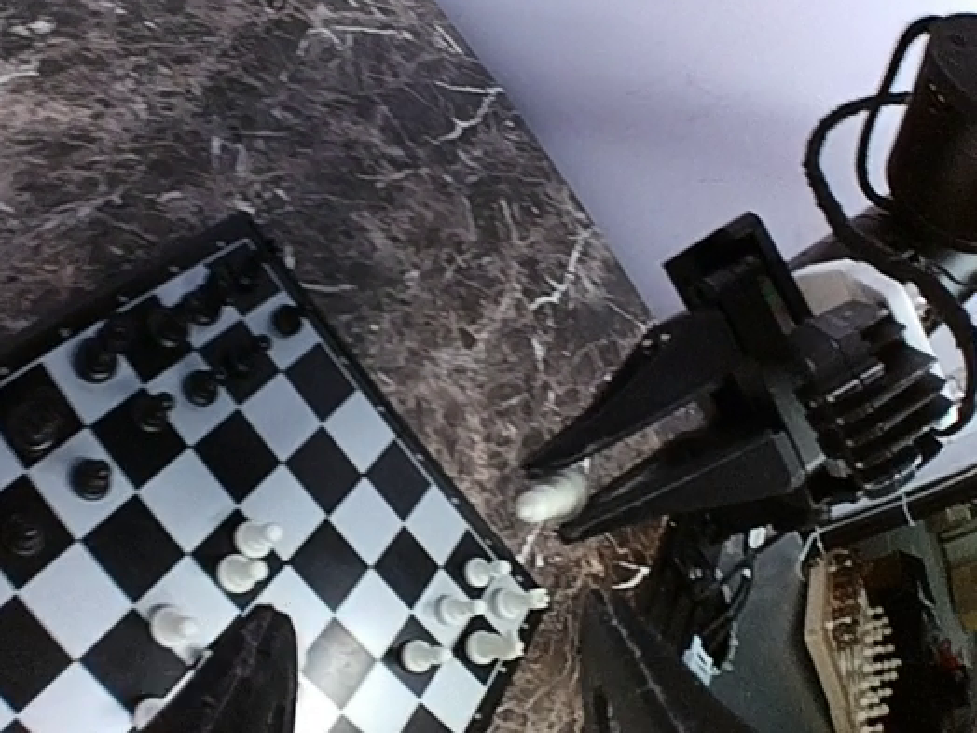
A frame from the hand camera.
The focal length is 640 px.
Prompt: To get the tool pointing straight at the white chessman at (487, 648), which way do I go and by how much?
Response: Right: 2.8 centimetres, down: 18.9 centimetres

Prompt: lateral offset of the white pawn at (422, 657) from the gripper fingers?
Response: Left: 0.4 centimetres

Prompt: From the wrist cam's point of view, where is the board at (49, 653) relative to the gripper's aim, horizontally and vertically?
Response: Left: 13.2 centimetres, down: 9.7 centimetres

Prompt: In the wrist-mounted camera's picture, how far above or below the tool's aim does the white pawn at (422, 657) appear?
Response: Down: 17.6 centimetres

